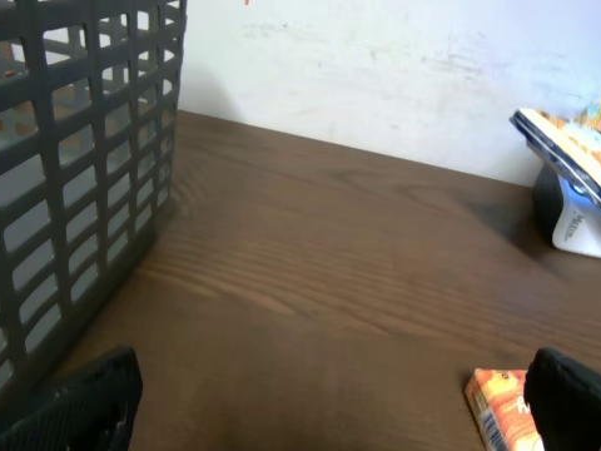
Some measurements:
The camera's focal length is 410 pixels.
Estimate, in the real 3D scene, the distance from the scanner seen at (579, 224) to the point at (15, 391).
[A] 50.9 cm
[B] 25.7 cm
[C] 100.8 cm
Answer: A
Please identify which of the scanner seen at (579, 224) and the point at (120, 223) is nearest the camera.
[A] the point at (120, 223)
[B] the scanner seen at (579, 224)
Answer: A
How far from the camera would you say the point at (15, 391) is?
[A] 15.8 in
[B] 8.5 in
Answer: B
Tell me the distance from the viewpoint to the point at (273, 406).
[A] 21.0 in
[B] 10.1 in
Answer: B
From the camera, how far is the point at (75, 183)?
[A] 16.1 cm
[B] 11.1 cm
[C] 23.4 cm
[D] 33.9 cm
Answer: C
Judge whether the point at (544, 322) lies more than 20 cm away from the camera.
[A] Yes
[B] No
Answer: A
